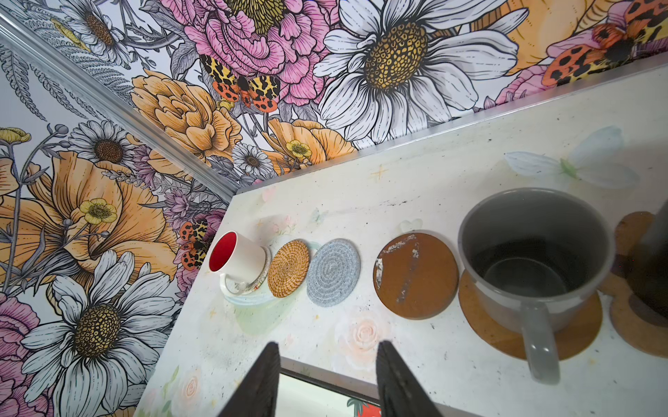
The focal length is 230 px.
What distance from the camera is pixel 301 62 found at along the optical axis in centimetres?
40.7

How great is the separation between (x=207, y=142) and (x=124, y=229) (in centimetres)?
29.2

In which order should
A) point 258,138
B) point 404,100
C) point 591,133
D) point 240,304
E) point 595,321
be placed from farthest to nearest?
point 258,138
point 240,304
point 404,100
point 591,133
point 595,321

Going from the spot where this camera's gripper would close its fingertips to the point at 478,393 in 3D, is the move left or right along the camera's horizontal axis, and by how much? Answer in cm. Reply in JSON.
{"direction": "right", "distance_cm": 15.0}

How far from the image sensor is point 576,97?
12.27 inches

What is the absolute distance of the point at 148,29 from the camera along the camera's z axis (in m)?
0.42

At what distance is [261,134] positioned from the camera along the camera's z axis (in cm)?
57.9

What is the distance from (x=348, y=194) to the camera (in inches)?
18.41

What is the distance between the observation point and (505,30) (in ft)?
1.02

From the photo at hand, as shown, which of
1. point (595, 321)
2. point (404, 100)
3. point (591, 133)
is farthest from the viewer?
point (404, 100)

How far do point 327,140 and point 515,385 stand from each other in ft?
1.60

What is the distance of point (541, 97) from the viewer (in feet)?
1.13

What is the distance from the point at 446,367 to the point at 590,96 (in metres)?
0.37

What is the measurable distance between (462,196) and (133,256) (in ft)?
2.46

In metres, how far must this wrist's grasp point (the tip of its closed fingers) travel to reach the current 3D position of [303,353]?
0.30

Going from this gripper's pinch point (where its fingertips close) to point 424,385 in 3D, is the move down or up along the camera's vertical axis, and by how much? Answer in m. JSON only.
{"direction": "down", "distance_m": 0.118}

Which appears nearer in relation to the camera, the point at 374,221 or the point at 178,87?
the point at 374,221

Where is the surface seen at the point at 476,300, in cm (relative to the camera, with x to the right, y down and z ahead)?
(16.3, 8.1, 25.5)

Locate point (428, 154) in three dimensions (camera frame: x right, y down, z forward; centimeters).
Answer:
(17.5, -10.6, 40.2)

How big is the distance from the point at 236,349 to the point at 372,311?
0.917 feet

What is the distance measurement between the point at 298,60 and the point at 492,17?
0.28 metres

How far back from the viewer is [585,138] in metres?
0.28

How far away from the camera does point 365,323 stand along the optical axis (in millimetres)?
325

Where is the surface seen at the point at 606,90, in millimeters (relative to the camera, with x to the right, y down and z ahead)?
(351, -154, 295)

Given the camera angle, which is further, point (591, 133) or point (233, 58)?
point (233, 58)

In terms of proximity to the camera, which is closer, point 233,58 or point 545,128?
point 545,128

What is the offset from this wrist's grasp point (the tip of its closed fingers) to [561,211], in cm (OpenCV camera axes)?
(17.0, -5.7, 7.4)
